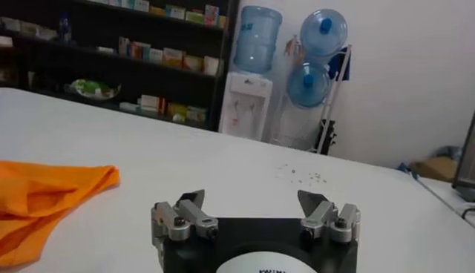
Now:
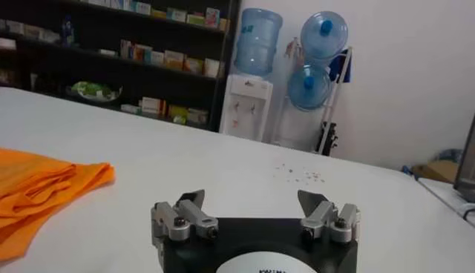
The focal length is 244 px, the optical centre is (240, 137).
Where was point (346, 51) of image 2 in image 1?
[345, 49]
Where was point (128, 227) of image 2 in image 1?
[136, 230]
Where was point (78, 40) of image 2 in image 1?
[75, 37]
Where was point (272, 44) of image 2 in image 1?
[271, 42]
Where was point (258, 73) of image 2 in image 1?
[258, 70]
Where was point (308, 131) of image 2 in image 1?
[307, 129]
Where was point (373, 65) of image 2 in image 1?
[372, 63]
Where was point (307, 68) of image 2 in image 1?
[307, 66]
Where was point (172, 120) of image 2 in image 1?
[172, 118]
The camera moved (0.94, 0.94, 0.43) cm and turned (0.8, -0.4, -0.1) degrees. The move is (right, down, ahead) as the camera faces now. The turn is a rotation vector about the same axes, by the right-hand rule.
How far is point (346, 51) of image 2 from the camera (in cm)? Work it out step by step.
In image 1: (345, 49)
Lens distortion: small
With the camera's turn undone = (345, 49) rotated by (-0.8, 0.4, 0.1) degrees = (347, 53)
Disparity in y = 53 - 51 = 2 px, too small to triangulate
Depth ≈ 146.2 cm
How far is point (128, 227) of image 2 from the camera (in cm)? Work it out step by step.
In image 1: (136, 230)
Lens distortion: small
With the camera's turn undone = (136, 230) rotated by (-0.8, 0.4, 0.1) degrees = (137, 233)
Disparity in x = 137 - 128 = 9 px, too small to triangulate
Depth ≈ 29.3 cm
